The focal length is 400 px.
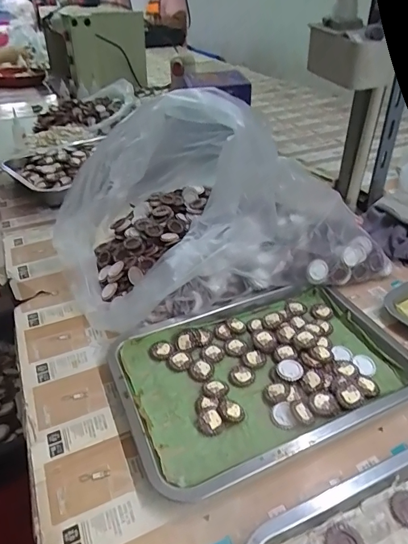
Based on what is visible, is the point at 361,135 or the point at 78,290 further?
the point at 361,135

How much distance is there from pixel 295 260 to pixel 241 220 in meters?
0.092

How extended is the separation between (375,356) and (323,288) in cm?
12.1

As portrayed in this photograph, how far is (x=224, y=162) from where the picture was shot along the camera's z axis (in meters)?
0.480

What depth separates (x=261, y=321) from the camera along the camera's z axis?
52.0 centimetres

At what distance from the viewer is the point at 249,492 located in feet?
1.163

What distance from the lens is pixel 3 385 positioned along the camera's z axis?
0.701 meters

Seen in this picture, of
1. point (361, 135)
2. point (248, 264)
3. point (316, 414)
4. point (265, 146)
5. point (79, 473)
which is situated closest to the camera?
point (79, 473)

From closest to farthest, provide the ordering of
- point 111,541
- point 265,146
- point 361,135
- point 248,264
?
point 111,541, point 265,146, point 248,264, point 361,135

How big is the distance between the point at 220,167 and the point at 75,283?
0.885 feet

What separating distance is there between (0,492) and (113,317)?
12.79 inches

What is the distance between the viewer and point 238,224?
0.518 m

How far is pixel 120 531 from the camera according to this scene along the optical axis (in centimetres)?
33.1

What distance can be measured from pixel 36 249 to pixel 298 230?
16.01 inches

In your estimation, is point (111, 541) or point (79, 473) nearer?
point (111, 541)

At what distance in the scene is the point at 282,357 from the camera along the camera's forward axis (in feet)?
1.529

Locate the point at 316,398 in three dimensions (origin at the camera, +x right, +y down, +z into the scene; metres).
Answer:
(0.117, 0.131, 0.418)

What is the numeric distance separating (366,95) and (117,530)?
691 millimetres

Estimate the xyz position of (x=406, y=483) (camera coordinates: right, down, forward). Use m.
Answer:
(0.177, 0.185, 0.354)

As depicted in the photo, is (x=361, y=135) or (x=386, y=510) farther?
(x=361, y=135)

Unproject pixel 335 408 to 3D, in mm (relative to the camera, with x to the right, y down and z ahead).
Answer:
(133, 138, 410)

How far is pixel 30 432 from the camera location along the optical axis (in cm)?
40.9

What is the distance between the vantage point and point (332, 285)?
1.838 ft
